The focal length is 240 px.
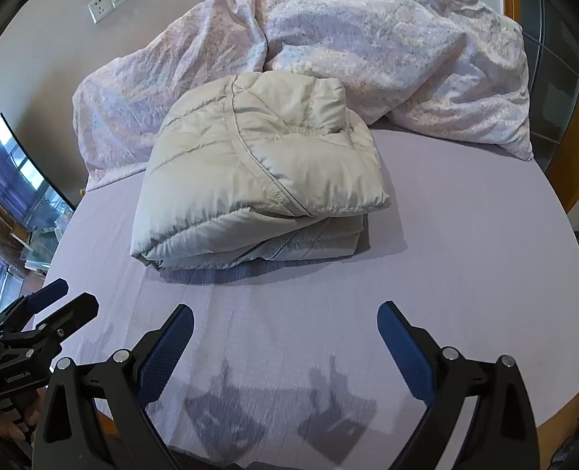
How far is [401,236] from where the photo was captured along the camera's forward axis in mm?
269

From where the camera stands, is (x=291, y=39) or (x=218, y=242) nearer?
(x=218, y=242)

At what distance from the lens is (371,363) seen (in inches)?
7.79

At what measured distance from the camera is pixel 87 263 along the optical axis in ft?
1.10

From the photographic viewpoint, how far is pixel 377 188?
20.3 centimetres

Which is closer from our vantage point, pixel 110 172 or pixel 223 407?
pixel 223 407

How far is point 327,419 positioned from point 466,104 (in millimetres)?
519

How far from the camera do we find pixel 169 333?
0.09 meters

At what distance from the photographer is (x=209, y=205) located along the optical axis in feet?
0.65

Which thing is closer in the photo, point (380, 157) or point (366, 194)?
point (366, 194)

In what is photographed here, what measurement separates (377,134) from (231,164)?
29.9cm

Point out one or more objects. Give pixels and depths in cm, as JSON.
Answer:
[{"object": "cream quilted puffer jacket", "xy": [255, 170], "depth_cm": 20.2}, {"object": "rumpled floral duvet", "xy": [401, 55], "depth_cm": 27.0}, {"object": "lilac bed sheet", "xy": [469, 228], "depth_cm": 25.5}]

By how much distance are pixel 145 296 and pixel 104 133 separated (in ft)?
1.48

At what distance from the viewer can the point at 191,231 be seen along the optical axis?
207 mm

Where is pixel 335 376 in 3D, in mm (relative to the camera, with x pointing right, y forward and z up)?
(45, 197, -136)

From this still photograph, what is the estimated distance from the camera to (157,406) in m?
0.19

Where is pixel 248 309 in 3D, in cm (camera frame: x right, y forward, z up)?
(-4.5, 25.1, -8.2)

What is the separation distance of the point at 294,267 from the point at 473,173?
0.34 meters
